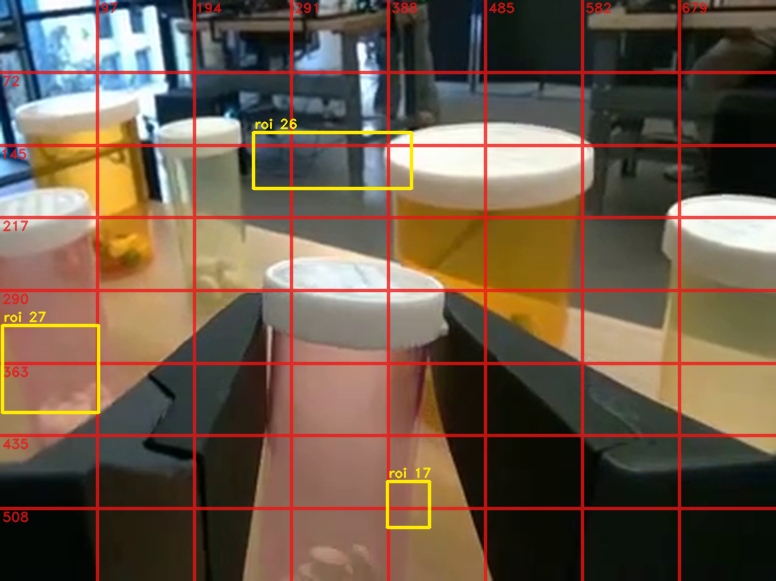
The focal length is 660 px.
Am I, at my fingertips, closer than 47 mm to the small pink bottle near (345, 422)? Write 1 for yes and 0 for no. 1
